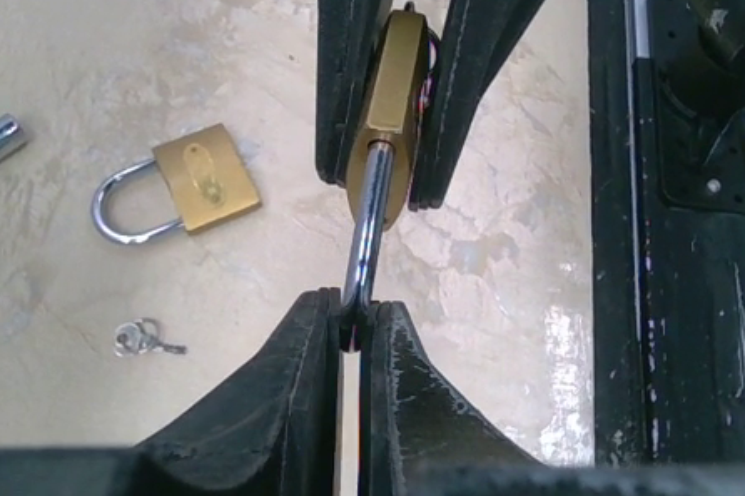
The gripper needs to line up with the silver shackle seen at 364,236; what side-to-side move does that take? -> From here, 0.2 centimeters right.
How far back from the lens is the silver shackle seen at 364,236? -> Roughly 13.5 centimeters from the viewpoint.
